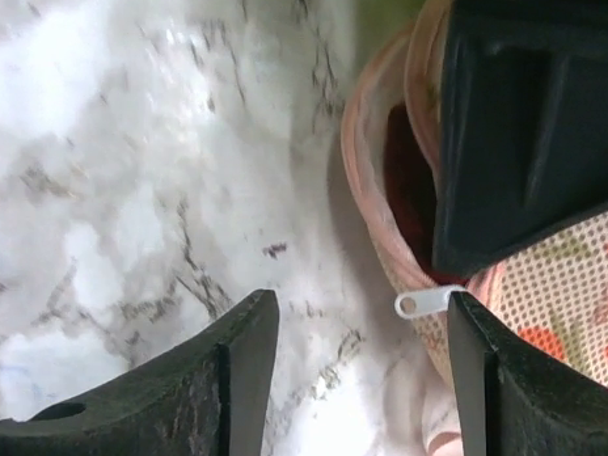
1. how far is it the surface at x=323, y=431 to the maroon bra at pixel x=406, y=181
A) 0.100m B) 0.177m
A
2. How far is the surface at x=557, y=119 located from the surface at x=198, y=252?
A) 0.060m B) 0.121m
B
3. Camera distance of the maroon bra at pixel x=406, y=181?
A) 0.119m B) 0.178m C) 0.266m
B
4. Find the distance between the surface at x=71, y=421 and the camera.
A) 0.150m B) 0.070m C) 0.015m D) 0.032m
B
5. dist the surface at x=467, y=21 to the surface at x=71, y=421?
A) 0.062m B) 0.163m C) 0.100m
C
